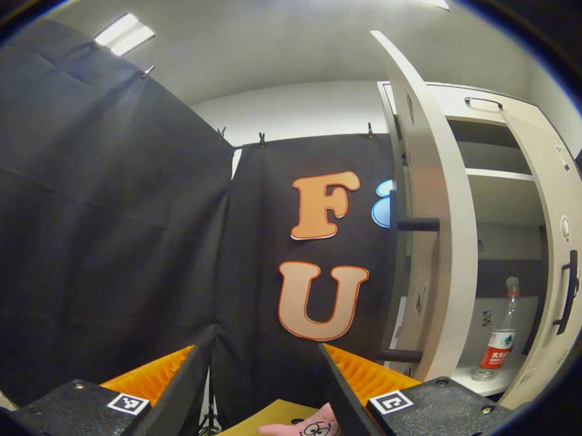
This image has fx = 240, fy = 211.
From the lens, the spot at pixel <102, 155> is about 16.8 in away.
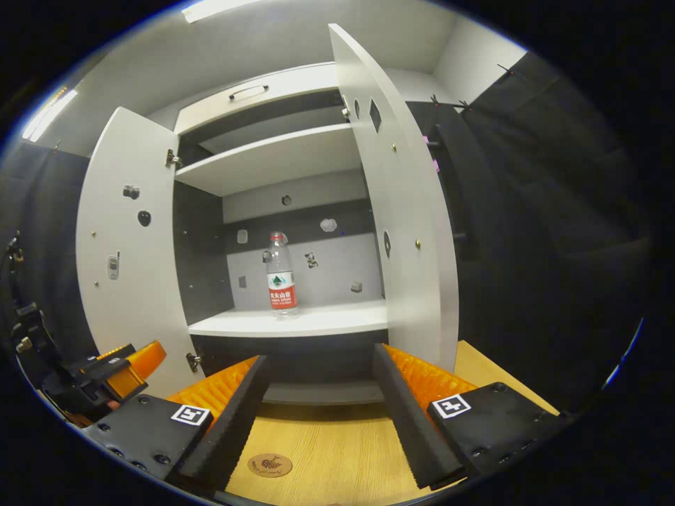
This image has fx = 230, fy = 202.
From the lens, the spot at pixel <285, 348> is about 29.2 in away.
